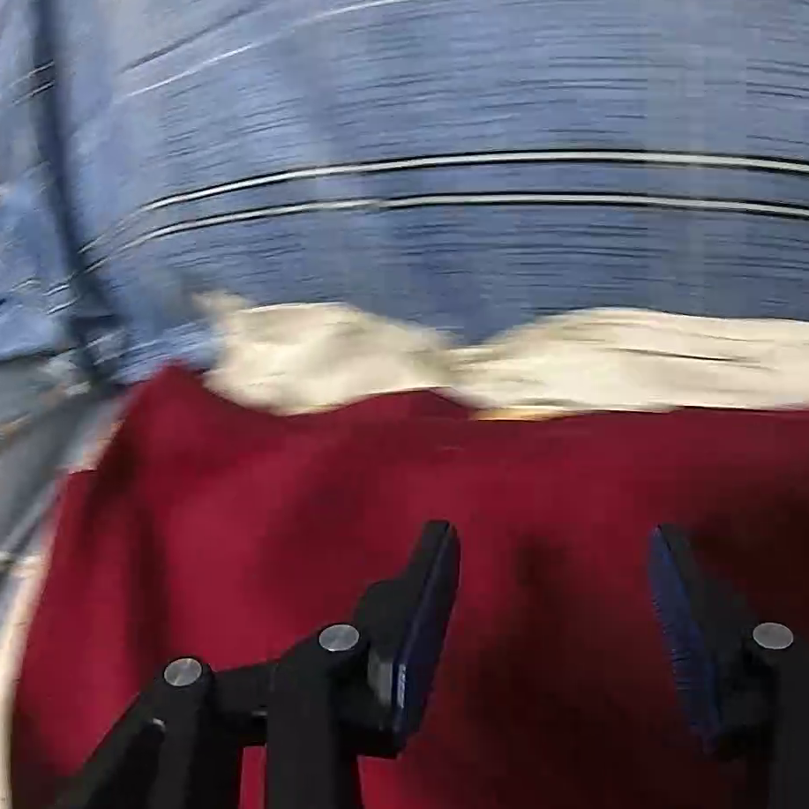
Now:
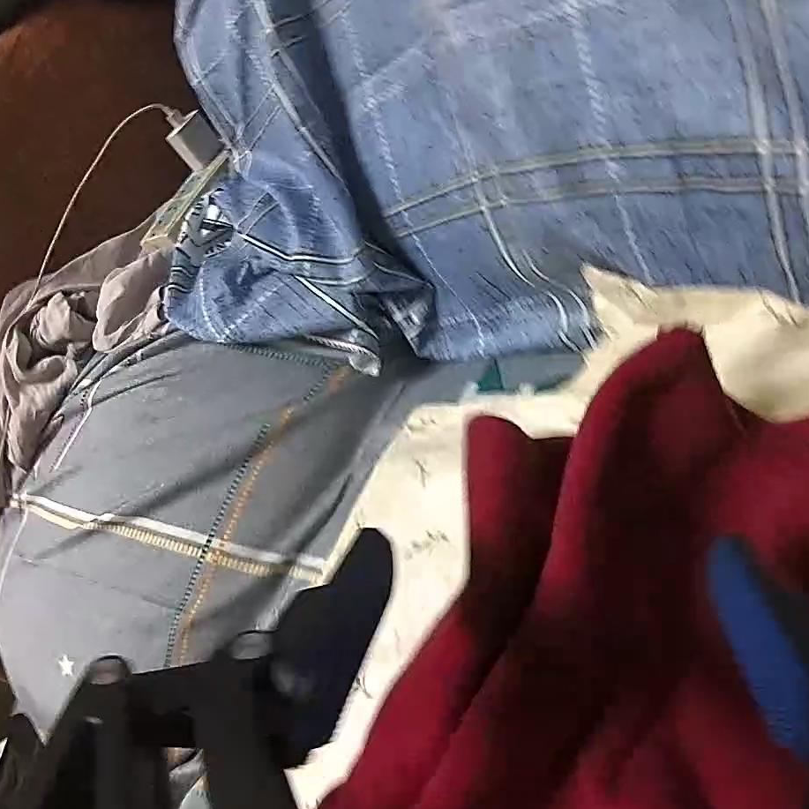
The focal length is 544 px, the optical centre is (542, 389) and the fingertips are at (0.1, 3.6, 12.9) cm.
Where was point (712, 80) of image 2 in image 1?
[280, 119]
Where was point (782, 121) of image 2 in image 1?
[325, 148]
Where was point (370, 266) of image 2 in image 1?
[77, 294]
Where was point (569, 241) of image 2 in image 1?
[193, 267]
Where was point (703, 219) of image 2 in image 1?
[278, 240]
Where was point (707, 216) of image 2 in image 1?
[280, 238]
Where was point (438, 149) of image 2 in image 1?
[115, 191]
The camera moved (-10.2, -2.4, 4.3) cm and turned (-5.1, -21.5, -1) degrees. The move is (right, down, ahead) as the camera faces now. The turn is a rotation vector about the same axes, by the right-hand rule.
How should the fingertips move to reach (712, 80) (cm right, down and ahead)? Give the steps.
Same point in image 1: (280, 119)
Lens distortion: too large to triangulate
Depth by eye ≈ 18.1 cm
Right of the camera ≈ 6.7 cm
Down from the camera ≈ -12.1 cm
From the fingertips = (right, down, depth) - fingertips = (6.7, -12.1, 18.1) - (0.1, 3.6, 12.9) = (6.6, -15.7, 5.2) cm
Is that point where the fingertips would close? no
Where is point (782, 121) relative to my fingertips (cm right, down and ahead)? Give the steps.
Same point in image 1: (325, 148)
Lens distortion: too large to triangulate
Depth by eye ≈ 17.4 cm
Right of the camera ≈ 9.1 cm
Down from the camera ≈ -10.2 cm
From the fingertips = (right, down, depth) - fingertips = (9.1, -10.2, 17.4) - (0.1, 3.6, 12.9) = (9.0, -13.8, 4.5) cm
Is that point where the fingertips would close? no
